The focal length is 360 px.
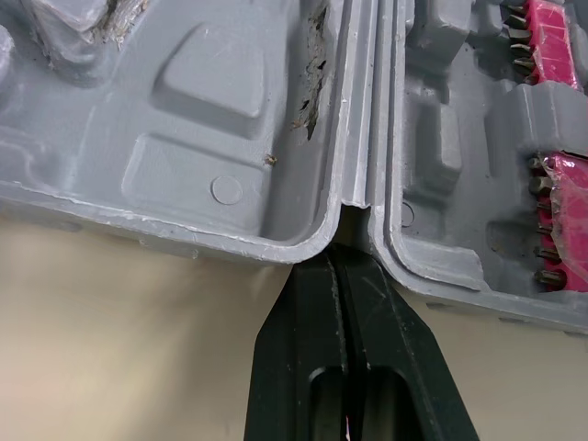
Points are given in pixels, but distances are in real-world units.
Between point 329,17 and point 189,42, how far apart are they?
0.04 m

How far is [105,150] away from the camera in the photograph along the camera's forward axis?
3.52 inches

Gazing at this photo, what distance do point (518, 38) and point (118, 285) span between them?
0.17 meters

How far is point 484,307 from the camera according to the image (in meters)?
0.08

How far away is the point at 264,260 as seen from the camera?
0.07 m

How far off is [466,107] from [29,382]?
0.506ft

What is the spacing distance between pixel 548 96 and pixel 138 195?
13.8 cm

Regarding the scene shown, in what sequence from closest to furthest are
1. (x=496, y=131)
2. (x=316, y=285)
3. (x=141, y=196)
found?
(x=316, y=285) < (x=141, y=196) < (x=496, y=131)

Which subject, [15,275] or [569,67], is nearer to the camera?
[15,275]

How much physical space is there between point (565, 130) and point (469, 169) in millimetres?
33

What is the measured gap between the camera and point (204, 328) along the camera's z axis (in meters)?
0.09

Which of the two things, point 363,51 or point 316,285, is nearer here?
point 316,285

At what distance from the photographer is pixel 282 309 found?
0.07 meters

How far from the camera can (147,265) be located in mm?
89

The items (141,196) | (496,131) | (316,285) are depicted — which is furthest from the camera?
(496,131)

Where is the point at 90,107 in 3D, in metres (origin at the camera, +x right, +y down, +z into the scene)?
(-0.052, -0.029, 0.091)

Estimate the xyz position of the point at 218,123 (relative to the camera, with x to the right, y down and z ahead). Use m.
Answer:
(-0.022, -0.027, 0.100)

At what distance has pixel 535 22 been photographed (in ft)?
0.47

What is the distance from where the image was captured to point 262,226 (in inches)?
3.80

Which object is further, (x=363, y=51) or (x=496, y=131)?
(x=496, y=131)

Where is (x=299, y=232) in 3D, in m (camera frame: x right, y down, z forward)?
(0.000, 0.003, 0.081)

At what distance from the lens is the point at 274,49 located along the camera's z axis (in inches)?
4.44

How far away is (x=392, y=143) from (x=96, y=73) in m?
0.08
